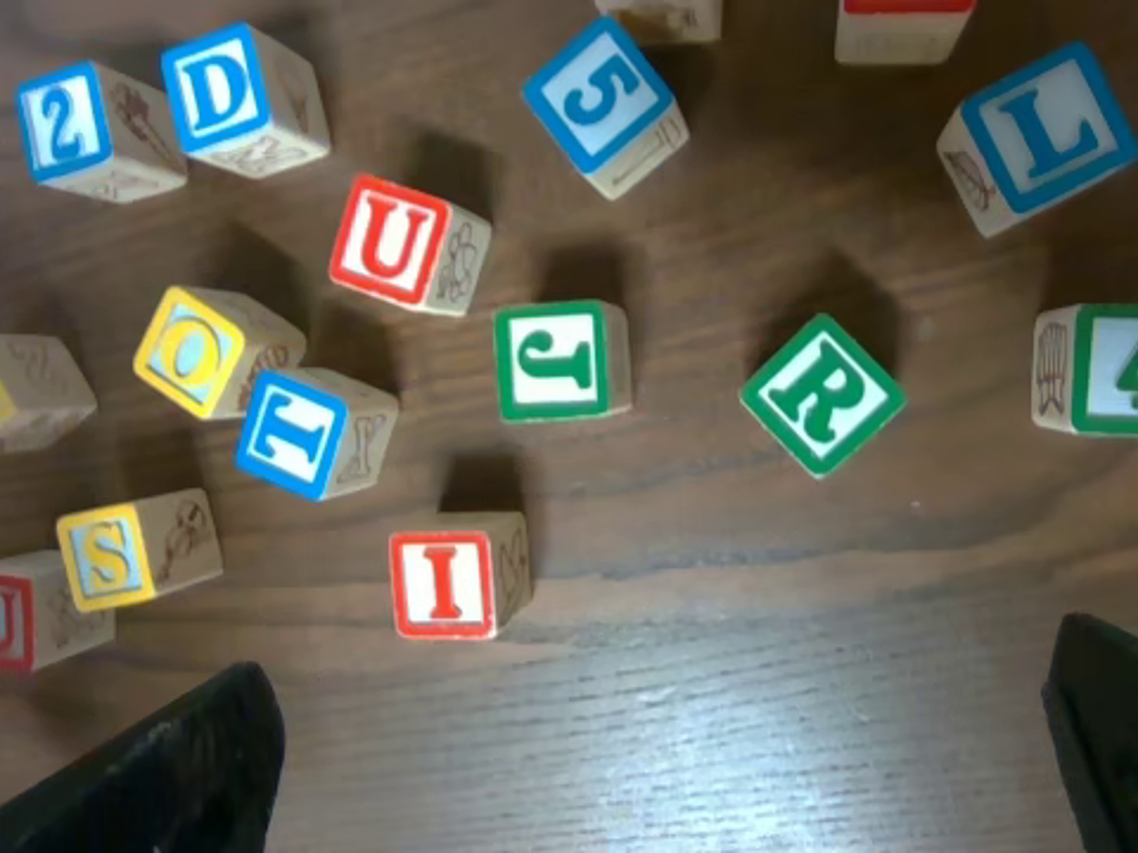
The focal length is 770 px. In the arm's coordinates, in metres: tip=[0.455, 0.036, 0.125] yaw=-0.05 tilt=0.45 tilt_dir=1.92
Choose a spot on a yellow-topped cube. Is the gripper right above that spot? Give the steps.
Yellow-topped cube: at (214, 340)
Going straight down, the gripper lands at: (724, 537)
Offset right in the picture ≈ -0.143 m
Offset up in the picture ≈ 0.057 m
Picture right, in the arm's axes = (cos(yaw), sin(yaw)) = (cos(-0.05), sin(-0.05)) = (0.999, -0.050)
Picture up, in the arm's axes = (-sin(yaw), cos(yaw)) = (0.050, 0.999)
Move = offset right * picture right + offset up * picture up = -0.143 * (0.999, -0.050) + 0.057 * (0.050, 0.999) = (-0.140, 0.064) m
New position = tip + move = (0.455, 0.036) + (-0.140, 0.064) = (0.315, 0.100) m
Distance to move = sqrt((-0.140)^2 + 0.064^2) = 0.154 m
Lined up (within 0.02 m)? 0.154 >= 0.02, so no
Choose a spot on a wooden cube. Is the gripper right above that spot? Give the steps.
Wooden cube: at (463, 591)
Going straight down, the gripper lands at: (724, 537)
Offset right in the picture ≈ -0.068 m
Offset up in the picture ≈ -0.012 m
Picture right, in the arm's axes = (cos(yaw), sin(yaw)) = (cos(-0.05), sin(-0.05)) = (0.999, -0.050)
Picture up, in the arm's axes = (-sin(yaw), cos(yaw)) = (0.050, 0.999)
Move = offset right * picture right + offset up * picture up = -0.068 * (0.999, -0.050) + (-0.012) * (0.050, 0.999) = (-0.069, -0.009) m
New position = tip + move = (0.455, 0.036) + (-0.069, -0.009) = (0.386, 0.027) m
Distance to move = sqrt((-0.069)^2 + (-0.009)^2) = 0.070 m
Lined up (within 0.02 m)? 0.070 >= 0.02, so no
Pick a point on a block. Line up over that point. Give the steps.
Block: at (1037, 140)
Going straight down, the gripper lands at: (724, 537)
Offset right in the picture ≈ 0.074 m
Offset up in the picture ≈ 0.099 m
Picture right, in the arm's axes = (cos(yaw), sin(yaw)) = (cos(-0.05), sin(-0.05)) = (0.999, -0.050)
Picture up, in the arm's axes = (-sin(yaw), cos(yaw)) = (0.050, 0.999)
Move = offset right * picture right + offset up * picture up = 0.074 * (0.999, -0.050) + 0.099 * (0.050, 0.999) = (0.079, 0.095) m
New position = tip + move = (0.455, 0.036) + (0.079, 0.095) = (0.534, 0.131) m
Distance to move = sqrt(0.079^2 + 0.095^2) = 0.124 m
Already lined up (within 0.02 m)? 0.124 >= 0.02, so no
